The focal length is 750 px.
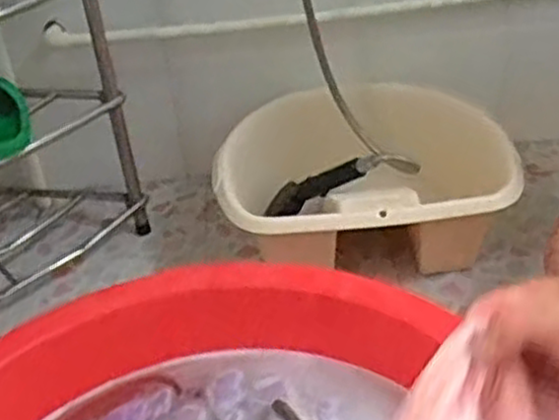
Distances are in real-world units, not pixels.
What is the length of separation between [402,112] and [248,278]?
1.628ft

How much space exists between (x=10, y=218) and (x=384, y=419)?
2.505 ft

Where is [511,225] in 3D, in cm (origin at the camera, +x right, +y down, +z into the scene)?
(37.1, 2.4, 117.5)

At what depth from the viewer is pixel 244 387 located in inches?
34.47

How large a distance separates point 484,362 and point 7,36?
1036mm

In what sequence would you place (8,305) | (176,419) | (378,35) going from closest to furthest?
(176,419), (8,305), (378,35)

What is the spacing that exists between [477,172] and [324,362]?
1.771 feet

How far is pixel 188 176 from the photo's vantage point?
4.578 ft

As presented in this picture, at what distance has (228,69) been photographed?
1260 millimetres

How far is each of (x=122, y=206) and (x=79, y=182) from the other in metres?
0.093

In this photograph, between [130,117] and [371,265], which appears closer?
[371,265]

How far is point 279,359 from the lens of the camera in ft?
2.969

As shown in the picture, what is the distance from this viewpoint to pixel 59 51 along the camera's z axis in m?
1.191

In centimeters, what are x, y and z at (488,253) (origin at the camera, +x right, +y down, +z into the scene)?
(33.5, 7.0, 118.4)

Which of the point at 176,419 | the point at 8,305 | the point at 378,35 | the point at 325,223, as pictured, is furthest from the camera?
the point at 378,35

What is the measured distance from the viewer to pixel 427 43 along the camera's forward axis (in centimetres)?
127.8

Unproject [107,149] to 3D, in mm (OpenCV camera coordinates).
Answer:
(-289, -104, 1277)

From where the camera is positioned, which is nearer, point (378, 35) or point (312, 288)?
point (312, 288)

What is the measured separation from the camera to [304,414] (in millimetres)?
840

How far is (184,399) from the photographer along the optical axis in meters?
0.874

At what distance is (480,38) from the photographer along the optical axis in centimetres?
125.8

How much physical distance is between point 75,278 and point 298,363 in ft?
1.407

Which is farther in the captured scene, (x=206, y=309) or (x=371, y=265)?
(x=371, y=265)
